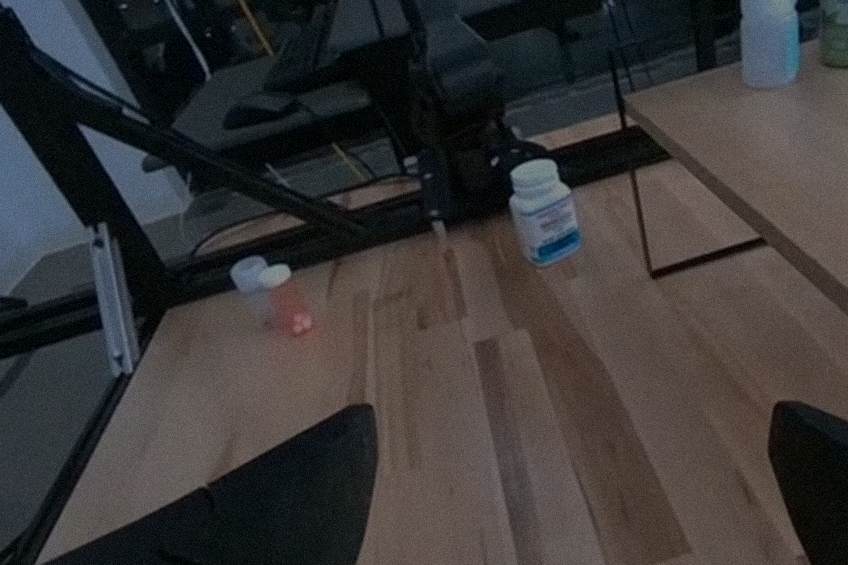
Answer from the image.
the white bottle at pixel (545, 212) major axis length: 9.1 cm
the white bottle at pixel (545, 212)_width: 5.5 cm
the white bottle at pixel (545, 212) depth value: 54.3 cm
